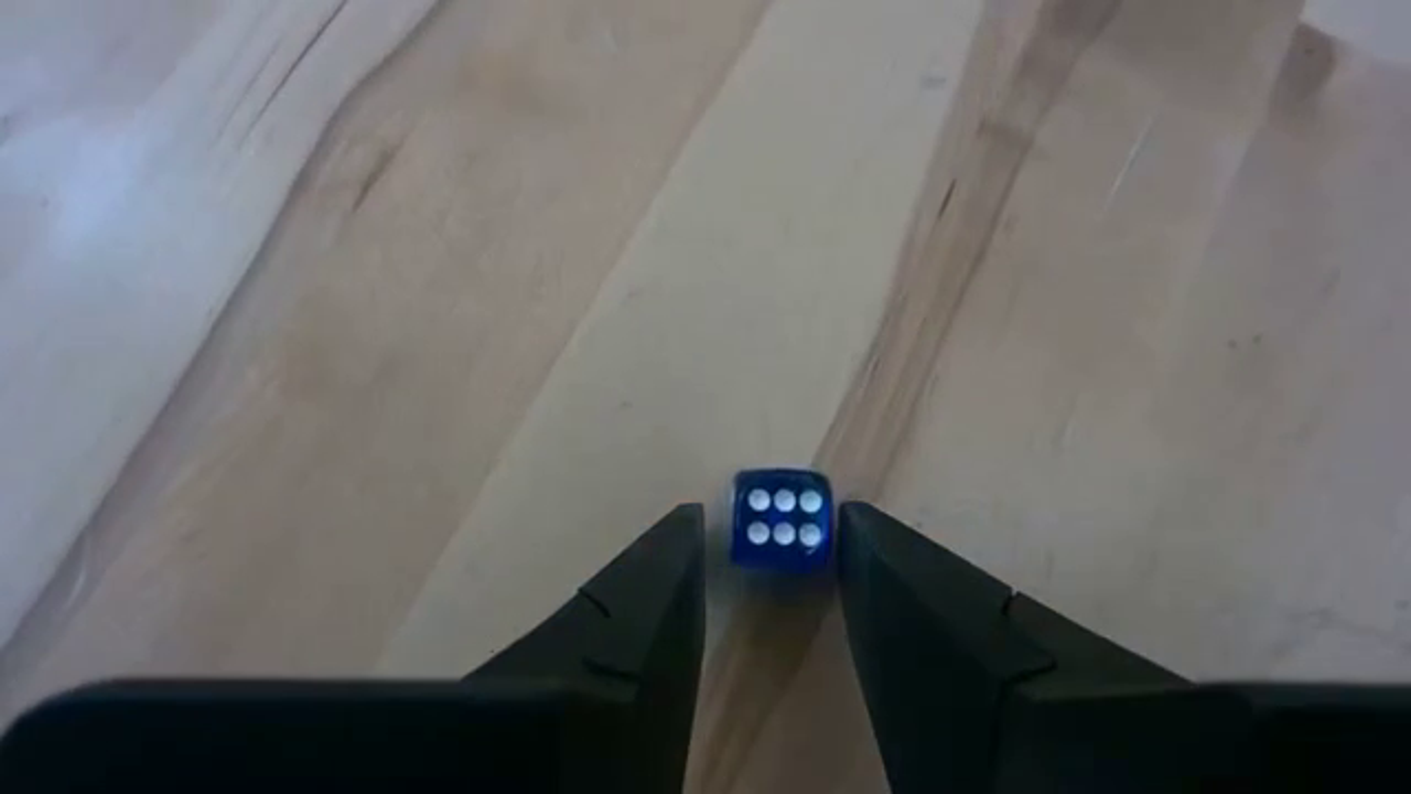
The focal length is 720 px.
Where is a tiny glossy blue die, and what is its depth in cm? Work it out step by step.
Location: (781, 503)
Opposite edges: (781, 470), (781, 570)
Size in pixels = 570 - 470 = 100 px
True size ≈ 1.4 cm
Distance = focal length * true size / size in pixels = 720 * 1.4 / 100 = 10.1 cm
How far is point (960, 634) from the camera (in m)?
0.07
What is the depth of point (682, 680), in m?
0.08
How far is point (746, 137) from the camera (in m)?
0.12
